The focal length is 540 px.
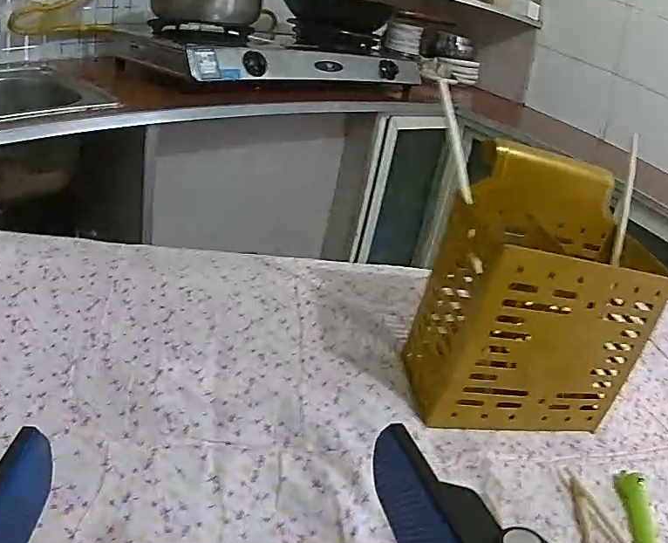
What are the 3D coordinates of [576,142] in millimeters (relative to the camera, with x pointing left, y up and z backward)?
(-736, 376, -1459)

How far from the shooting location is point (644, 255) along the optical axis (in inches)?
13.44

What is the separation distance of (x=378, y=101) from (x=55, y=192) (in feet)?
2.393

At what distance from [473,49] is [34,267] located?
193.1 cm

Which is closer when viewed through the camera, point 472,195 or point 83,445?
point 83,445

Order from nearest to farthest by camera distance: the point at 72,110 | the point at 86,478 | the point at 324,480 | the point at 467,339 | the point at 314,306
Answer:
the point at 86,478 → the point at 324,480 → the point at 467,339 → the point at 314,306 → the point at 72,110

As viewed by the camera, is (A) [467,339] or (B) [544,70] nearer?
(A) [467,339]

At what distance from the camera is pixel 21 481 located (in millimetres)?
84

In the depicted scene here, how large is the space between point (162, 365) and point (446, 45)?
184.1 cm

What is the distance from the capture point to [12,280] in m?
0.347

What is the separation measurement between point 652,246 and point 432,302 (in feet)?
3.474

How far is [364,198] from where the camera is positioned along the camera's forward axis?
1.341 m

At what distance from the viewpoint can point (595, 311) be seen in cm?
30.5

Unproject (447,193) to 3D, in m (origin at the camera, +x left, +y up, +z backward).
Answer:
(-0.335, 0.224, -1.535)

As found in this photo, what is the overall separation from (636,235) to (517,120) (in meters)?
0.509

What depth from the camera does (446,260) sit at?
13.43 inches

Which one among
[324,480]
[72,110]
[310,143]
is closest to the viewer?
[324,480]

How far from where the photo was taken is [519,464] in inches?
12.33

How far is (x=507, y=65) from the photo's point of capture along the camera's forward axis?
6.119 feet

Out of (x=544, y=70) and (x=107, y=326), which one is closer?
(x=107, y=326)

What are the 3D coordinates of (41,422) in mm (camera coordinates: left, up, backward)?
(154, -81, -249)

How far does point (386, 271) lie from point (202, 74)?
2.005ft

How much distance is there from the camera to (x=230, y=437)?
0.920 ft
